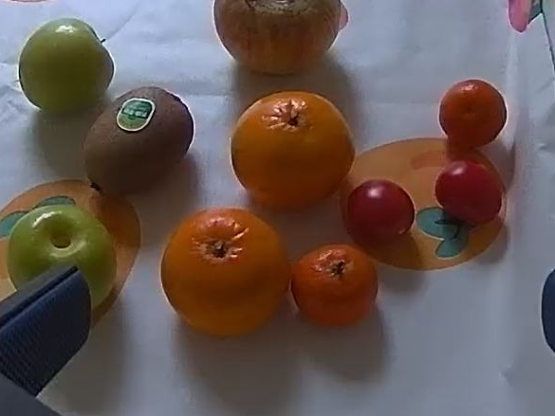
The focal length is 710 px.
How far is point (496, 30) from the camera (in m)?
0.46
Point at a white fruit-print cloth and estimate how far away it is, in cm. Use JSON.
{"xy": [149, 375], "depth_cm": 30.5}
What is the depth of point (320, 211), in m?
0.36
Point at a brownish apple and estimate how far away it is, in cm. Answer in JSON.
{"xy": [277, 10], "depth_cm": 38.5}
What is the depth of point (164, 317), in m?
0.33
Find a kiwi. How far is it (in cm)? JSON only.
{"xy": [138, 139], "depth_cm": 35.2}
